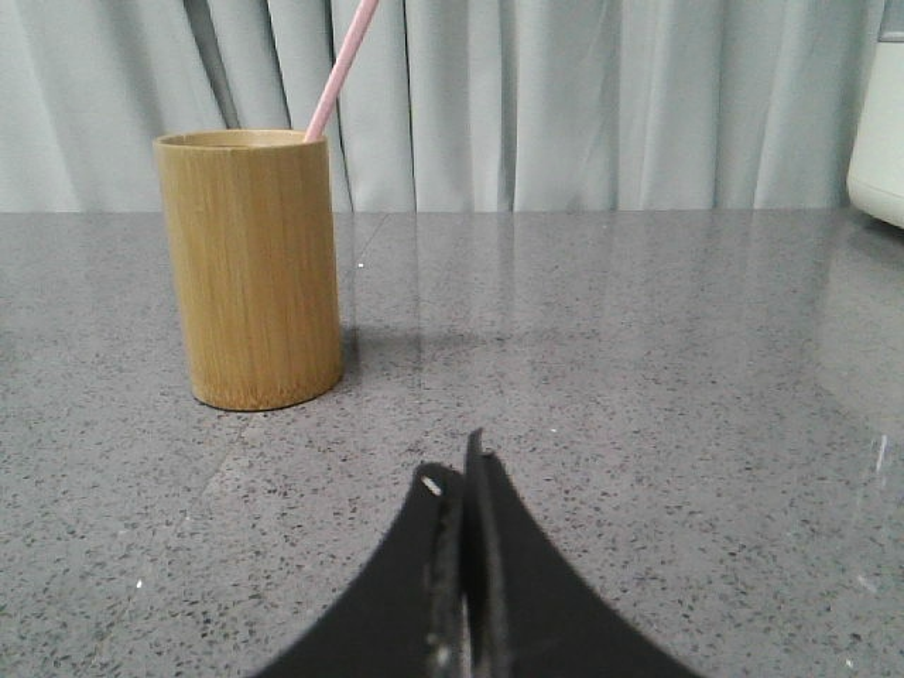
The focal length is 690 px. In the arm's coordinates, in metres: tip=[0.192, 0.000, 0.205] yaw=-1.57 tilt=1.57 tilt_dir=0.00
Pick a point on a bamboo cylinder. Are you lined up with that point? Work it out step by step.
Bamboo cylinder: at (256, 270)
Where the gripper would land if it went straight down: below the picture
Error right in the picture ≈ -0.095 m
Error up in the picture ≈ 0.213 m
Picture right, in the arm's axes = (cos(yaw), sin(yaw)) = (cos(-1.57), sin(-1.57)) = (0.001, -1.000)
Picture up, in the arm's axes = (-sin(yaw), cos(yaw)) = (1.000, 0.001)
Move = error right · picture right + error up · picture up = -0.095 · (0.001, -1.000) + 0.213 · (1.000, 0.001) = (0.213, 0.095) m
New position = tip + move = (0.192, 0.000) + (0.213, 0.095) = (0.405, 0.095) m
Distance to move = √(0.213² + 0.095²) = 0.233 m
Lined up (within 0.02 m)? 0.233 ≥ 0.02, so no
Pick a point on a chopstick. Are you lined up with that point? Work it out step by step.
Chopstick: at (342, 68)
Where the gripper would land if it went straight down: below the picture
Error right in the picture ≈ -0.050 m
Error up in the picture ≈ 0.251 m
Picture right, in the arm's axes = (cos(yaw), sin(yaw)) = (cos(-1.57), sin(-1.57)) = (0.001, -1.000)
Picture up, in the arm's axes = (-sin(yaw), cos(yaw)) = (1.000, 0.001)
Move = error right · picture right + error up · picture up = -0.050 · (0.001, -1.000) + 0.251 · (1.000, 0.001) = (0.251, 0.050) m
New position = tip + move = (0.192, 0.000) + (0.251, 0.050) = (0.443, 0.050) m
Distance to move = √(0.251² + 0.050²) = 0.256 m
Lined up (within 0.02 m)? 0.256 ≥ 0.02, so no
